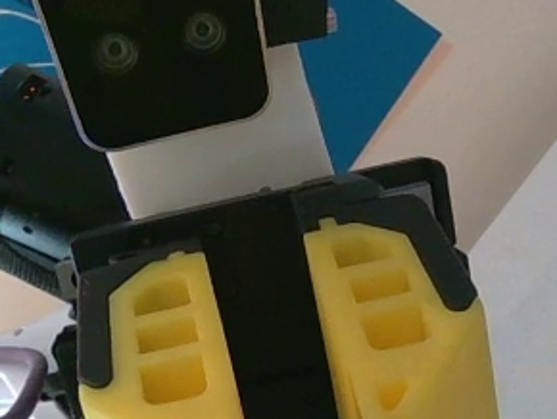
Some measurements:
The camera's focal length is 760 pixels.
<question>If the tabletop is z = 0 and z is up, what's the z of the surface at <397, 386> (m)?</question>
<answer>0.292 meters</answer>
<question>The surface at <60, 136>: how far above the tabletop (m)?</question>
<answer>0.359 meters</answer>
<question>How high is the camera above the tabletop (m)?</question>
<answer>0.348 meters</answer>
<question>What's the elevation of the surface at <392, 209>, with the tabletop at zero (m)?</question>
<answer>0.292 meters</answer>
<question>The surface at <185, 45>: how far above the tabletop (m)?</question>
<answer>0.343 meters</answer>
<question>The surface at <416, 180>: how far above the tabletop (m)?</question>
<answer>0.279 meters</answer>
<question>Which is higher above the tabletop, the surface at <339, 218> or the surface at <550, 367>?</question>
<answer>the surface at <339, 218></answer>
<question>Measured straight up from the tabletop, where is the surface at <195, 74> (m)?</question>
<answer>0.338 meters</answer>
